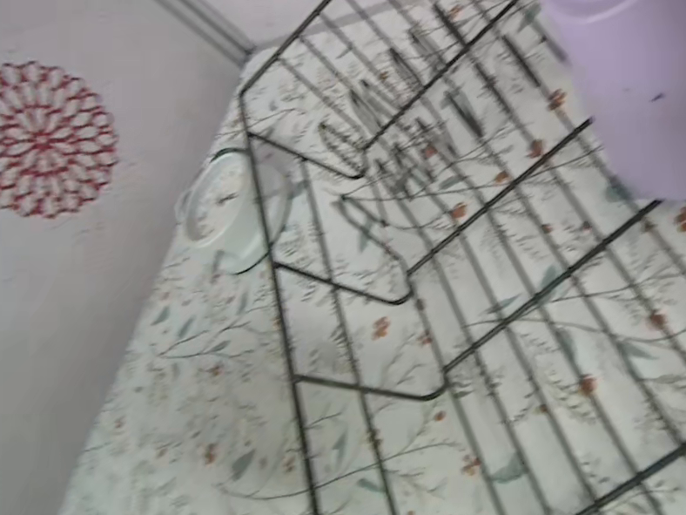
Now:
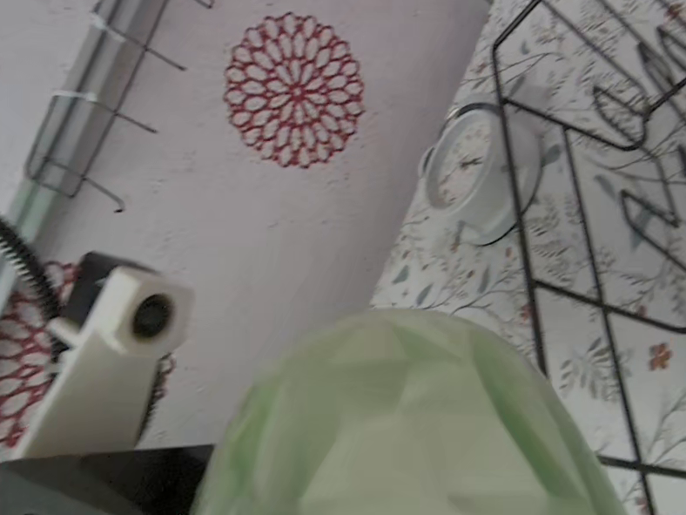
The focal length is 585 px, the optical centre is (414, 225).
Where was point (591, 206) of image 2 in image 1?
[327, 227]
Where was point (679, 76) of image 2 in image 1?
[385, 120]
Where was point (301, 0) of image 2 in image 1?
[47, 50]
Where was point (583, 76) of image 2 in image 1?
[320, 125]
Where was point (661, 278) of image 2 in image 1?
[380, 270]
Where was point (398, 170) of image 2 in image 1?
[155, 219]
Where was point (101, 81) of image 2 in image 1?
out of view
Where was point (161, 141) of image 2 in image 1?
out of view
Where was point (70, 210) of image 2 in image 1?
out of view
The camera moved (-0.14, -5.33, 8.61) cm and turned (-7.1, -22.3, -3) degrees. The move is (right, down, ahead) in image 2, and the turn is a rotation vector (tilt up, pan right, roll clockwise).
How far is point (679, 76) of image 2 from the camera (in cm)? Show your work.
In image 1: (385, 120)
Lens distortion: small, but non-square pixels can throw off triangulation
Depth ≈ 42.9 cm
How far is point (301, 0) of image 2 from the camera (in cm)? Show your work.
In image 1: (47, 50)
Lens distortion: small, but non-square pixels can throw off triangulation
Depth ≈ 69.0 cm
